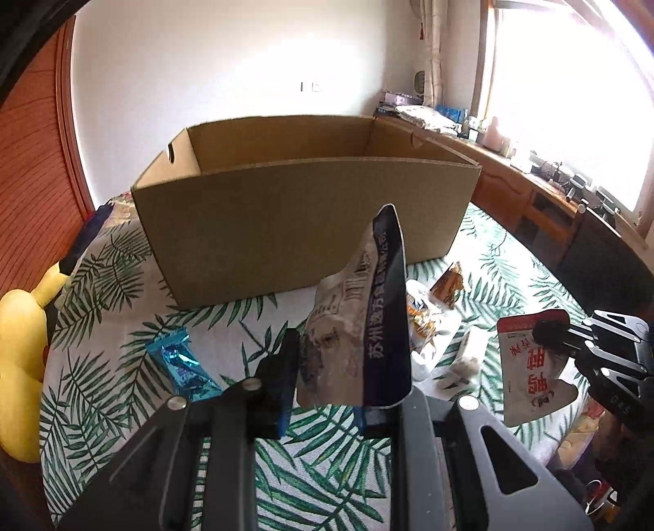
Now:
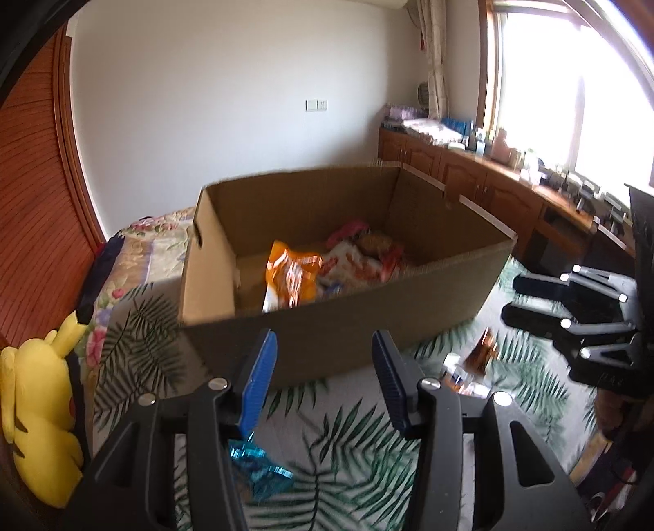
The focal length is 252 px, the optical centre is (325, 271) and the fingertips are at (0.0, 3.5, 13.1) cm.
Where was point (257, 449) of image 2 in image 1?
[191, 358]
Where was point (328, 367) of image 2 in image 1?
[278, 279]
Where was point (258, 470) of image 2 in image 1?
[187, 373]
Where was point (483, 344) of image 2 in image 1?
[450, 271]
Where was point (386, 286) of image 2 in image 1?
[338, 162]
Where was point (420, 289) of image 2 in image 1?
[375, 183]
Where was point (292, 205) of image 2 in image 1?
[265, 146]
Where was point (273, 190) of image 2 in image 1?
[248, 132]
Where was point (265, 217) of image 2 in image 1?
[238, 157]
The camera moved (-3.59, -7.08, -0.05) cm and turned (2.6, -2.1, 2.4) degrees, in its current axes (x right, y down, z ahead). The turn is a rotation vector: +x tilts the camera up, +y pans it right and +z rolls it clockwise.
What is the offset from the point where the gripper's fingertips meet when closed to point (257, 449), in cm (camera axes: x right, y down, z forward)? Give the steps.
Same point in image 1: (191, 358)
Lens distortion: too large to triangulate
Depth by eye ≈ 16.5 cm
Right of the camera ≈ -5.7 cm
Down from the camera ≈ 14.8 cm
Offset = (right, down, depth) − fingertips = (-5.7, 14.8, 16.5) − (0.0, 3.5, 13.1) = (-5.7, 11.3, 3.4) cm
Between the fingers? no
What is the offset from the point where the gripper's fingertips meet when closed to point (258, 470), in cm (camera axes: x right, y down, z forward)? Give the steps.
Same point in image 1: (187, 373)
Lens distortion: too large to triangulate
Depth by eye ≈ 14.6 cm
Right of the camera ≈ -5.2 cm
Down from the camera ≈ 15.6 cm
Offset = (right, down, depth) − fingertips = (-5.2, 15.6, 14.6) − (0.0, 3.5, 13.1) = (-5.2, 12.1, 1.5) cm
Between the fingers? no
